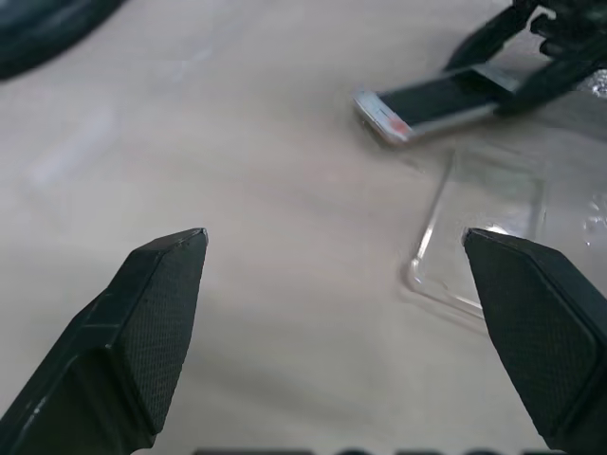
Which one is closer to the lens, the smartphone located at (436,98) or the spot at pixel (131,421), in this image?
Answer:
spot at pixel (131,421)
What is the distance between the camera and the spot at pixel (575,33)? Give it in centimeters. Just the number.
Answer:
24.3
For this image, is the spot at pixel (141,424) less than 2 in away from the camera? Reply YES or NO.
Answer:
NO
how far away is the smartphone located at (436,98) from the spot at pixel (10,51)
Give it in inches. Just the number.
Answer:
12.3
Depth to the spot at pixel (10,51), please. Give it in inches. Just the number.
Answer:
10.7
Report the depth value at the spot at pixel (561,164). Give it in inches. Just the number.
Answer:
9.2
